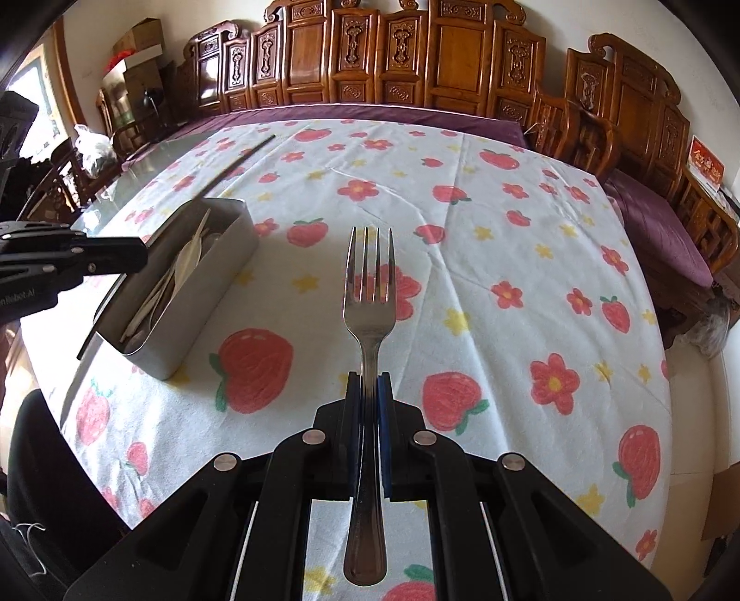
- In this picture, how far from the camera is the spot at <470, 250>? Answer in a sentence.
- I'd estimate 11.7 in.
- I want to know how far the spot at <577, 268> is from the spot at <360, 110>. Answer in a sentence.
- They're about 40.9 in apart.
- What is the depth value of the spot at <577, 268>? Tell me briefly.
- Looks like 11.0 in.
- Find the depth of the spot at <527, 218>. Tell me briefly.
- Around 13.1 in.
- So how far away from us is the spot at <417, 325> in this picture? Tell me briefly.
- 9.7 in from the camera.
